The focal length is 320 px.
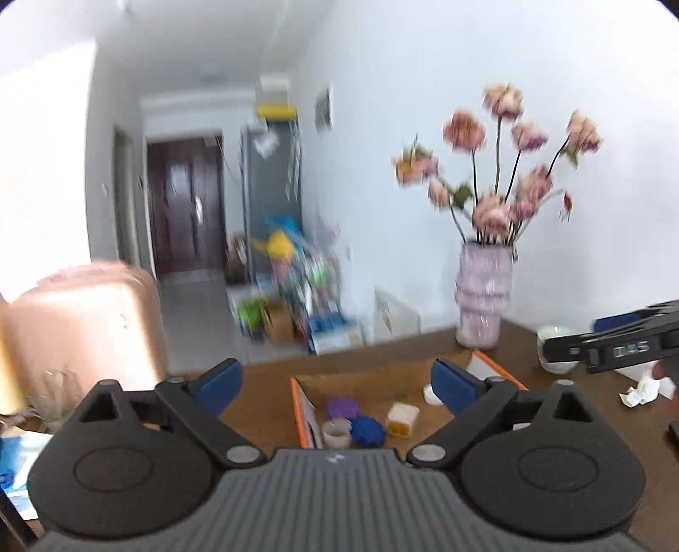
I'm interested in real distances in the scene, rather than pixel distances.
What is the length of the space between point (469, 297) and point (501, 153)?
456mm

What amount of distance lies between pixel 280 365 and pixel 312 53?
2716mm

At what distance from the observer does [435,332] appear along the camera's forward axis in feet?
2.517

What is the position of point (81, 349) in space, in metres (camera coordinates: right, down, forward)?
(-0.414, 0.105, 0.378)

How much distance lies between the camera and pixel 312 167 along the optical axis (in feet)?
8.326

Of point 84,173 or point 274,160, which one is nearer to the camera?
point 84,173

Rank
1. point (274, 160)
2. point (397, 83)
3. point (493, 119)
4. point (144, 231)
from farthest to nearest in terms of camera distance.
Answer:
point (144, 231)
point (274, 160)
point (397, 83)
point (493, 119)

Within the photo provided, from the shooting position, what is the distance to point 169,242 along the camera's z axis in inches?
164.91

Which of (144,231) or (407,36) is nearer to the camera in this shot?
(407,36)

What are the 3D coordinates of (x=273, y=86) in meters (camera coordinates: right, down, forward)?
(-0.756, -2.323, 3.150)

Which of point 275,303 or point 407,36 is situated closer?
point 407,36

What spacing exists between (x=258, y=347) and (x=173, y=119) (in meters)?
3.669

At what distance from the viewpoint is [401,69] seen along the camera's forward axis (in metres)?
1.148

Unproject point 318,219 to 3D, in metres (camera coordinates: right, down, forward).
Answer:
(-0.158, -0.529, 2.548)

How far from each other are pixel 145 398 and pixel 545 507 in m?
0.107

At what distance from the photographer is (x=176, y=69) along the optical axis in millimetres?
2598

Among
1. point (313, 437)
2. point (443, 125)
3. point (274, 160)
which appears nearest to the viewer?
point (313, 437)

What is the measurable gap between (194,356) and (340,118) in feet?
6.511

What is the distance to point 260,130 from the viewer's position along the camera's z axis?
2.714 meters

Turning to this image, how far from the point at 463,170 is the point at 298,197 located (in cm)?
226.1

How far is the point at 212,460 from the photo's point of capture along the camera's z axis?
5.9 centimetres

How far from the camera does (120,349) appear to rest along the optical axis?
40.8 cm

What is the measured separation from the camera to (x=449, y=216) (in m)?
1.073
